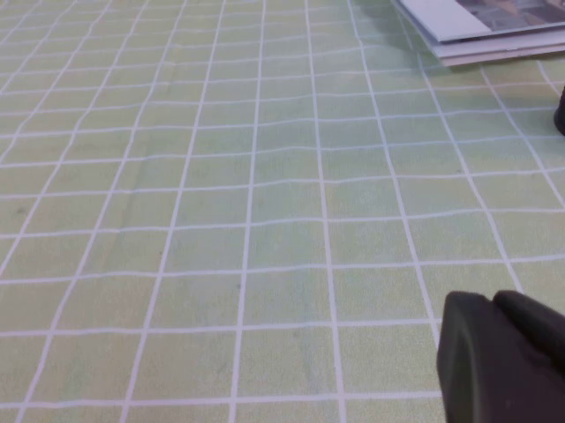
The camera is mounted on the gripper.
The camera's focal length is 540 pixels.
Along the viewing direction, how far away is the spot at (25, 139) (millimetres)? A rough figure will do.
453 mm

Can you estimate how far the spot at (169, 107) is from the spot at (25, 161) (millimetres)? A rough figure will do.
123 mm

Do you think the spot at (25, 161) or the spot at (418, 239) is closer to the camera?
The spot at (418, 239)

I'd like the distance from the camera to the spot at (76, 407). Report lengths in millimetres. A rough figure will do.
255 mm

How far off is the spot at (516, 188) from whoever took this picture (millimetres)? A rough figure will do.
325 mm

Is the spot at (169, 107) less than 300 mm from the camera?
No

